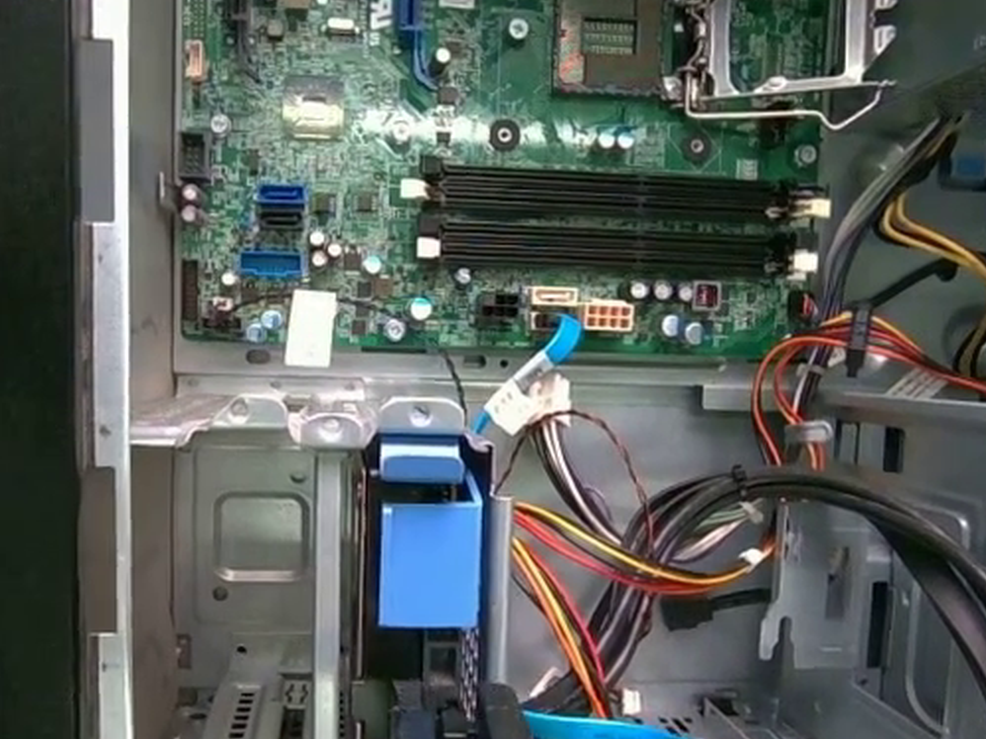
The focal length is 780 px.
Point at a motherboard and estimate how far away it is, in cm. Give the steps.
Location: (435, 131)
Edge pixels: (180, 146), (817, 146)
Size in pixels = 817 - 180 = 637 px
Physical size ≈ 24.6 cm
Distance = focal length × physical size / size in pixels = 780 × 24.6 / 637 = 30.1 cm
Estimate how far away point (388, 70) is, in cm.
29.4
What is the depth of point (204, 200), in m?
0.290
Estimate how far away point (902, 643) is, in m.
0.322
